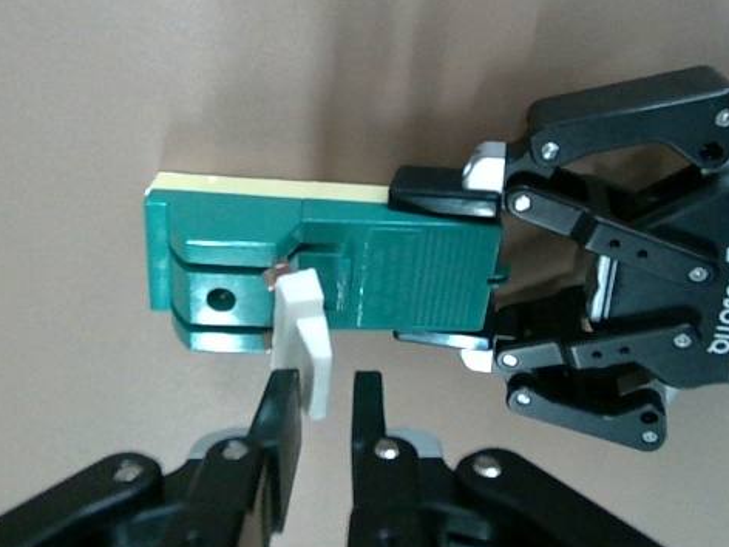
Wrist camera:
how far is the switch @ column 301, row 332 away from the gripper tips 2.7 centimeters.
